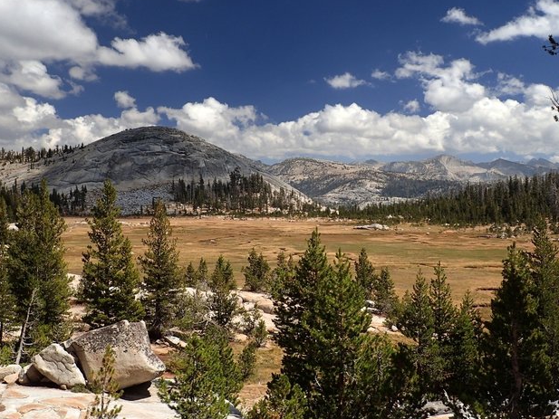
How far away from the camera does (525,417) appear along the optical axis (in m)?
17.1

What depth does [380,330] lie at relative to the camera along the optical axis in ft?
155

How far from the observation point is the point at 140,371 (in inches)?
908

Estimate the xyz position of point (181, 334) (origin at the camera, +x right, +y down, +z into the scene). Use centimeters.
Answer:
(-1097, 1406, 4246)

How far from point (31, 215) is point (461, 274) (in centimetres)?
7328

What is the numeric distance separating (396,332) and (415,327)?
19.9m

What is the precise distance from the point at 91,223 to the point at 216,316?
52.4ft

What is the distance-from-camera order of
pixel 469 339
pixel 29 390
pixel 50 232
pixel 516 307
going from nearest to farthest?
pixel 516 307, pixel 29 390, pixel 469 339, pixel 50 232

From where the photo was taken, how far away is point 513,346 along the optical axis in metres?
17.4

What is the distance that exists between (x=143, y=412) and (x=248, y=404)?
942cm

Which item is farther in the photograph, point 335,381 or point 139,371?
point 139,371

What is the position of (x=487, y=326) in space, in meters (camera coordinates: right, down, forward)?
(10.12, 5.68, 18.13)

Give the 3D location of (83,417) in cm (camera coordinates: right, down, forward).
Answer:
(-916, 977, 1781)

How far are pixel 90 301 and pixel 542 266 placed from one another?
40.1m

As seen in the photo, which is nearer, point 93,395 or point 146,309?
point 93,395

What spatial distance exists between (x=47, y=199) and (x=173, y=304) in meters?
17.2

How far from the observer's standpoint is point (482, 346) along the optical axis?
60.6 feet

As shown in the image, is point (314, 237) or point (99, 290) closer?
point (314, 237)

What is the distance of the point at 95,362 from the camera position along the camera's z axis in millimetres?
22863

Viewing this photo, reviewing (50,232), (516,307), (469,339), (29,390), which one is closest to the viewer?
(516,307)

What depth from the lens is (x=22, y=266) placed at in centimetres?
3618

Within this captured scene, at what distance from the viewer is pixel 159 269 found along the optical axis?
3968 cm

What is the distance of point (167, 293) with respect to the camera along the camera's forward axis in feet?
133
